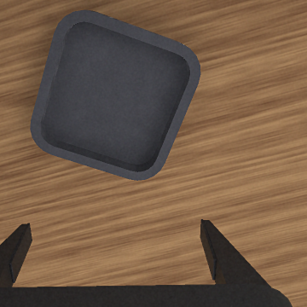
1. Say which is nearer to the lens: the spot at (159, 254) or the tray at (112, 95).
Measured from the camera, the closer of the spot at (159, 254) and the tray at (112, 95) is the tray at (112, 95).
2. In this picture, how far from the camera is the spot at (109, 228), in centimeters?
The spot at (109, 228) sits 34 cm from the camera.
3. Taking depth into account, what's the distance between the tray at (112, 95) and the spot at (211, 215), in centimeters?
The tray at (112, 95) and the spot at (211, 215) are 14 cm apart.
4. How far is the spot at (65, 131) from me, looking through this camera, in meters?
The depth of the spot at (65, 131) is 0.30 m.
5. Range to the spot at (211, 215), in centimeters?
Relative to the camera, the spot at (211, 215) sits at a depth of 34 cm.
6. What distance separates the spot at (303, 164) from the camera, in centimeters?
Seen from the camera, the spot at (303, 164) lies at a depth of 33 cm.
